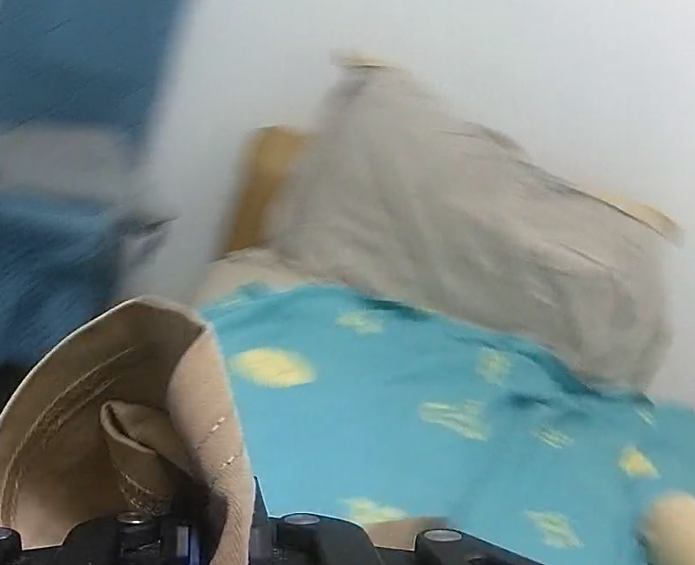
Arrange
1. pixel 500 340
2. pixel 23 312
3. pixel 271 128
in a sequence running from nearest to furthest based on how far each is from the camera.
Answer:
pixel 23 312 < pixel 500 340 < pixel 271 128

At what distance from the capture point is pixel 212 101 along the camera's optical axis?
3.630ft

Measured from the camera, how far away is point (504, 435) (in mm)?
624

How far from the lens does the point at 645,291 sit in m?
1.015

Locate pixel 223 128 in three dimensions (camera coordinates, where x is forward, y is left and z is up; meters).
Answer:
(1.115, 0.213, 0.275)

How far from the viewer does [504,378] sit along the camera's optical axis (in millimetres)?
776

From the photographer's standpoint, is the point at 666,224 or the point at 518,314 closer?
the point at 518,314

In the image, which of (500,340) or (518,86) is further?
(518,86)

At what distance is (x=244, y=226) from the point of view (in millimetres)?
1010

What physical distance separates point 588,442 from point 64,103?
99.2cm

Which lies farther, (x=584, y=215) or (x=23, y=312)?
(x=584, y=215)

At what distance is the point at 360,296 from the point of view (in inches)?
33.27

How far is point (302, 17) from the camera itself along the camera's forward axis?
1.073 m

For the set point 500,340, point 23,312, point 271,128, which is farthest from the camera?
point 271,128

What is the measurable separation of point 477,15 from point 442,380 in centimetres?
70.3

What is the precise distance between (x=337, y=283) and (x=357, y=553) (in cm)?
75.7

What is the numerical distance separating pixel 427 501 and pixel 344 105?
659 millimetres

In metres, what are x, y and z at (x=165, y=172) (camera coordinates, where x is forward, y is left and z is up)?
(1.133, 0.325, 0.204)

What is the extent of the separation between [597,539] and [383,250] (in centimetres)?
52.0

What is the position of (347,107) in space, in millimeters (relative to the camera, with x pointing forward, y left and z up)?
(959, -6, 264)

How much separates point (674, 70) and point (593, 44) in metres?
0.185

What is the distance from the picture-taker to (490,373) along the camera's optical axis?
0.773m

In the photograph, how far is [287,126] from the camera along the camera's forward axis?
1.094m
